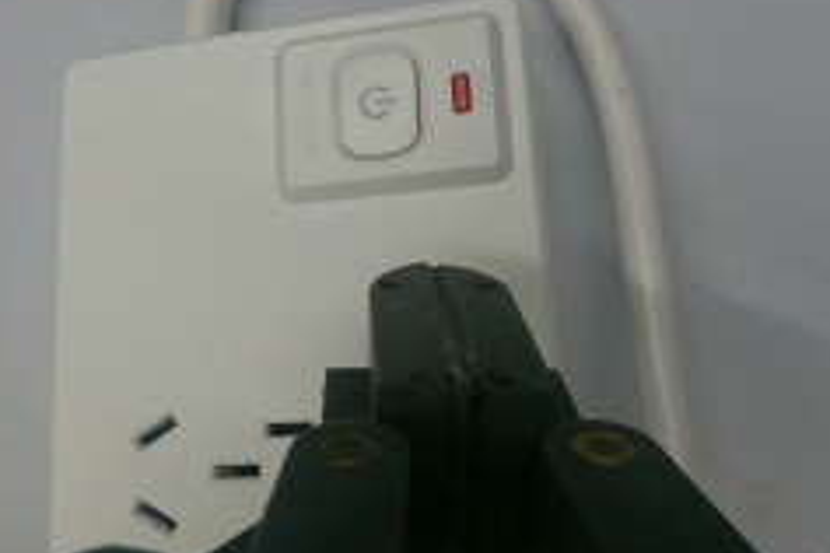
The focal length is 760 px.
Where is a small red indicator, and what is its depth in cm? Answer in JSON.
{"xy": [464, 103], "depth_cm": 12.0}
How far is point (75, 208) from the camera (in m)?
0.137
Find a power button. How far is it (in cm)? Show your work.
Position in the image: (376, 75)
Edge pixels: (378, 50), (378, 155)
Size in pixels = 155 − 50 = 105 px
Real size ≈ 1.8 cm
Depth = focal length × real size / size in pixels = 760 × 1.8 / 105 = 13.0 cm
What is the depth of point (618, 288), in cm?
13.4
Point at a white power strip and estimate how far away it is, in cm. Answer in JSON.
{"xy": [299, 159], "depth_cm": 12.5}
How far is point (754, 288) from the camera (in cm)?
13.0
